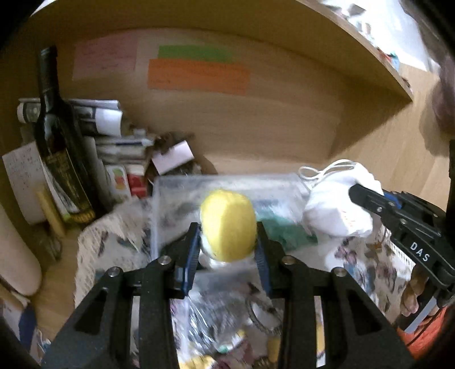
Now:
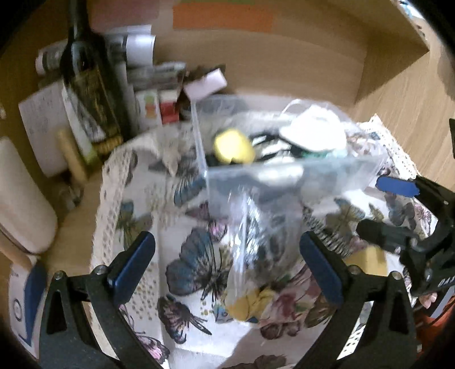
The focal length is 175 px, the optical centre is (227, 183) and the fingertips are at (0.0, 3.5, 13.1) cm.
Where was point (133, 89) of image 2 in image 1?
[102, 162]
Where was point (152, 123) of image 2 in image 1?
[122, 193]
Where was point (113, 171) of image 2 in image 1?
[88, 241]
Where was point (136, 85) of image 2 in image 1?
[105, 159]
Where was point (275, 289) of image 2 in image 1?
[214, 356]
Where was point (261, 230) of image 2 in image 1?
[200, 323]
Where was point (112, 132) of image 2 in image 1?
[84, 206]
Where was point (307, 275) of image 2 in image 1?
[243, 348]
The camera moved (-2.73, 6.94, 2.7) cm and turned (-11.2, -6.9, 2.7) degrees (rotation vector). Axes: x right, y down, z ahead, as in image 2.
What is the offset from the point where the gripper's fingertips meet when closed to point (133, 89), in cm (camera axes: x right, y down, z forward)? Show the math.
Match in image 1: (102, 162)
Lens distortion: too large to triangulate
Depth by eye: about 19.7 cm
Right of the camera: about -13.5 cm
Down from the camera: about -13.5 cm
From the fingertips = (right, down, depth) - fingertips = (-13.5, -13.5, 19.7) - (0.0, 3.5, 13.1) = (-13.5, -17.0, 6.6) cm
Would closing now pinch that exact spot? no
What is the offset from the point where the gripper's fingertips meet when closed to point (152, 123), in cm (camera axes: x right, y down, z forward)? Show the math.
Match in image 1: (122, 193)
Lens distortion: too large to triangulate
Depth by eye: about 25.7 cm
Right of the camera: about -12.3 cm
Down from the camera: about -9.9 cm
From the fingertips = (right, down, depth) - fingertips = (-12.3, -9.9, 25.7) - (0.0, 3.5, 13.1) = (-12.3, -13.4, 12.6) cm
Would closing now pinch that exact spot? no
